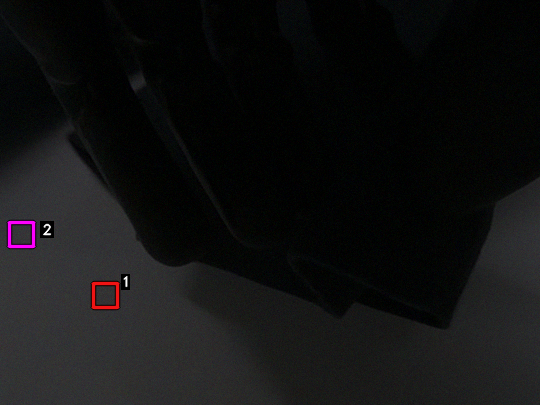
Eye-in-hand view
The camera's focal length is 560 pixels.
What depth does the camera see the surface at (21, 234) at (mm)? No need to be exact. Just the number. 296
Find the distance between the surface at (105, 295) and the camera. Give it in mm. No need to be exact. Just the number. 249
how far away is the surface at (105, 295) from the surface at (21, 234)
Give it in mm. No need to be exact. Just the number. 76
